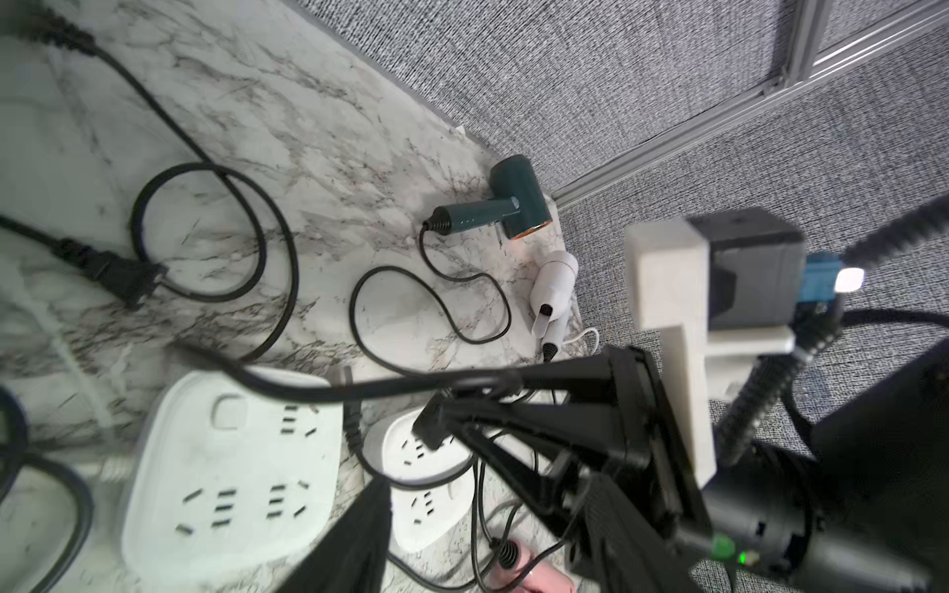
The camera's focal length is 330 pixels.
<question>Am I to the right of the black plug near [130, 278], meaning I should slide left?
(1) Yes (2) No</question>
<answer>(1)</answer>
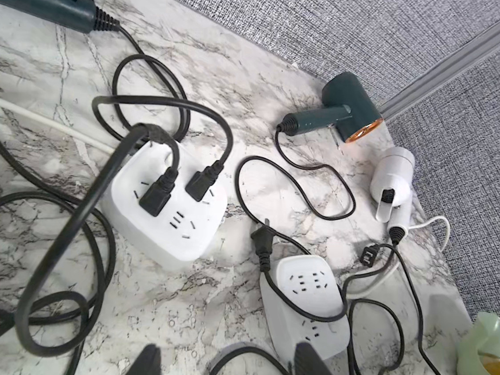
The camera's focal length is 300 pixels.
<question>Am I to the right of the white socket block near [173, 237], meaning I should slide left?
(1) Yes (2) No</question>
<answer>(1)</answer>
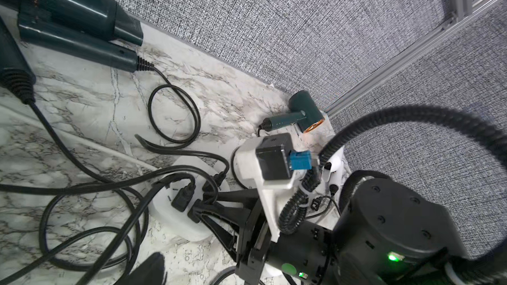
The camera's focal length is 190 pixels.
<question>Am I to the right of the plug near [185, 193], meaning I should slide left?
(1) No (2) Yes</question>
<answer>(2)</answer>
